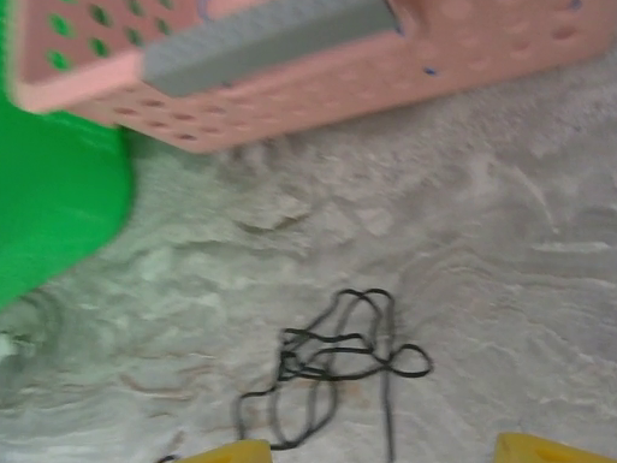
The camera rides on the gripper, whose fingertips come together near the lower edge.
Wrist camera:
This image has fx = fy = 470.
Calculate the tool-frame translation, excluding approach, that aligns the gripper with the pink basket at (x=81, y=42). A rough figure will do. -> 120mm left, 79mm up
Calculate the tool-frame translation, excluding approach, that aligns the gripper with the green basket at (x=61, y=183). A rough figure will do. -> 140mm left, 23mm up
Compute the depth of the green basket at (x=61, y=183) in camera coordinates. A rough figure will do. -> 205mm
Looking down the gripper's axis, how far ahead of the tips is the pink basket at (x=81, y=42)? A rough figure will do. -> 141mm
